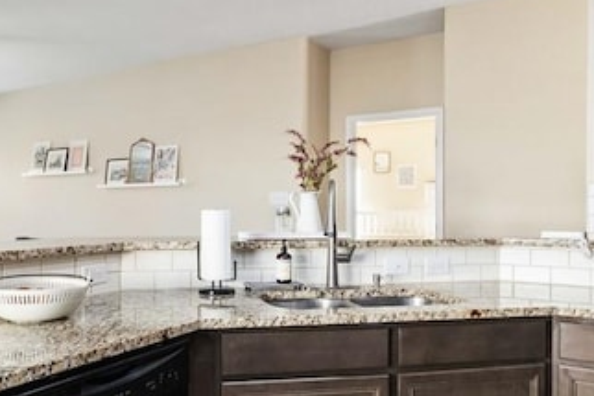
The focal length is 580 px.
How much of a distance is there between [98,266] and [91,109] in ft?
14.2

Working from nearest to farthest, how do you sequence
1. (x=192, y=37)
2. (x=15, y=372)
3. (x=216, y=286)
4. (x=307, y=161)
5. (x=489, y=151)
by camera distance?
(x=15, y=372) → (x=216, y=286) → (x=307, y=161) → (x=489, y=151) → (x=192, y=37)

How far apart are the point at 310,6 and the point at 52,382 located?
355cm

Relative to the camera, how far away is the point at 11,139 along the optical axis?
6.76 metres

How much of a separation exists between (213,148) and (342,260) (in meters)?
3.04

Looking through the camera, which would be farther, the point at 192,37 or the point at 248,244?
the point at 192,37

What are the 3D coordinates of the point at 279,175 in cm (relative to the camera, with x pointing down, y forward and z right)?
(-18, 499, -17)

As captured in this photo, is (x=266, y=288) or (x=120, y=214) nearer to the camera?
(x=266, y=288)

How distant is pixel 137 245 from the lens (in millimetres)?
2339

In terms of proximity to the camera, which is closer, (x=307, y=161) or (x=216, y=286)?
(x=216, y=286)

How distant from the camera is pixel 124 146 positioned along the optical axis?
5.90m

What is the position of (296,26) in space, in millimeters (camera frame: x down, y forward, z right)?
(-1347, 4680, -28)

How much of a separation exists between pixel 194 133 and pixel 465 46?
2.48m

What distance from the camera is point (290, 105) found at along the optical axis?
498 cm

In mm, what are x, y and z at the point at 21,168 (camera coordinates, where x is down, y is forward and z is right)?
(-359, 6663, -3336)

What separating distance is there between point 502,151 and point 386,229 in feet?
7.27

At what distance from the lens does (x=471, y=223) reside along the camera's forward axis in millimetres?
4145

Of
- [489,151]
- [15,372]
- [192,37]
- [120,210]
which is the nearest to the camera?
[15,372]

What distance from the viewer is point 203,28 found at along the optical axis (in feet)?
15.3

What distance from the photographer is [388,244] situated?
261cm

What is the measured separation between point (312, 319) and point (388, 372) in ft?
1.10

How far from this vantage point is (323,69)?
17.2 ft

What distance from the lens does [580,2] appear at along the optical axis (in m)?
3.93
